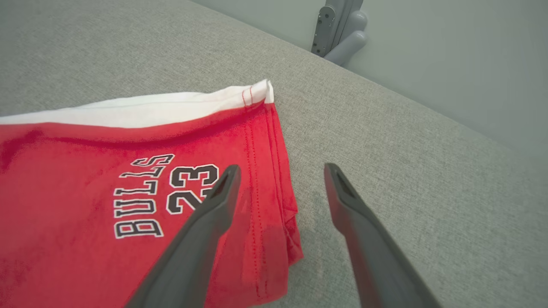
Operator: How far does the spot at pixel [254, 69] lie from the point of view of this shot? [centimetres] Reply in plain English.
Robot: The range from the camera to the spot at pixel [254, 69] is 21.5 centimetres.
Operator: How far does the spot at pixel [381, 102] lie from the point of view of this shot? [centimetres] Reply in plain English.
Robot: The range from the camera to the spot at pixel [381, 102] is 21.7 centimetres.
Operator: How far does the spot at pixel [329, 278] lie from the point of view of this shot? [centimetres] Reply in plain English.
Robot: The range from the camera to the spot at pixel [329, 278] is 14.1 centimetres.
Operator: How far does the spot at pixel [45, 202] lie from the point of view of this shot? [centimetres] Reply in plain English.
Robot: The range from the camera to the spot at pixel [45, 202] is 13.1 centimetres.
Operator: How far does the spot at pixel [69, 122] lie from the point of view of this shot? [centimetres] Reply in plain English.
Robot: The range from the camera to the spot at pixel [69, 122] is 15.3 centimetres.
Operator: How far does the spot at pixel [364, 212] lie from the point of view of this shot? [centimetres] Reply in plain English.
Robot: The range from the camera to the spot at pixel [364, 212] is 7.4 centimetres.
